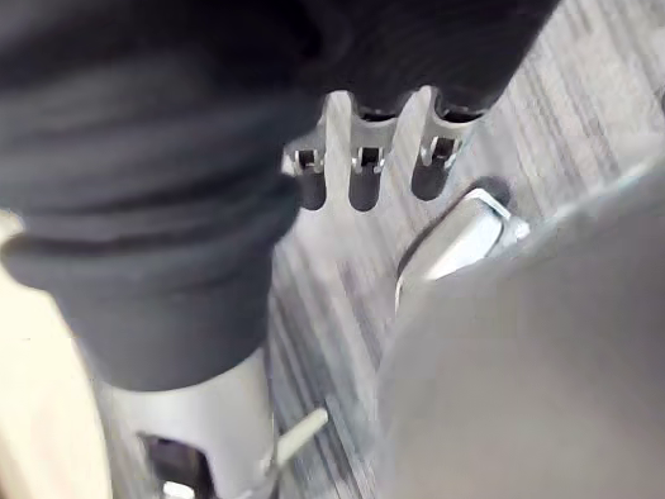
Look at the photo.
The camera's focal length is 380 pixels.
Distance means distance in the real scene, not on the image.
Measured point to point, the spot at (8,223) and the spot at (636,481) are 39 centimeters apart.
The estimated depth of the spot at (636,481) from the camera is 11 centimeters.
Along the optical axis, the spot at (299,469) is offset behind the spot at (418,170) by 46 centimeters.
From where the picture was taken, the spot at (603,250) is about 15 centimeters away.
Looking through the camera, the spot at (332,312) is about 60 centimeters away.
